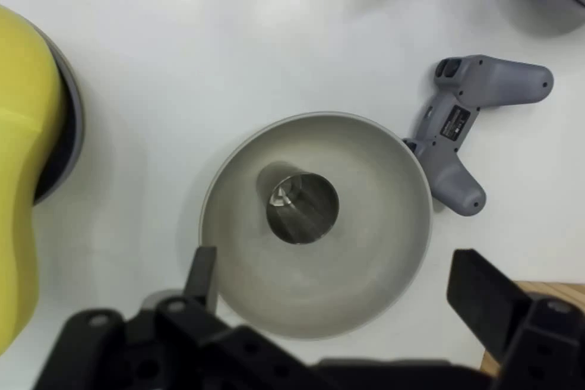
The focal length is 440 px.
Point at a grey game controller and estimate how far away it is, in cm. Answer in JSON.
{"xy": [480, 81], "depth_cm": 39.4}
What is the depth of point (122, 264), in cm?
43.1
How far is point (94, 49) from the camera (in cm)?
37.2
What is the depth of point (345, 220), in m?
0.444
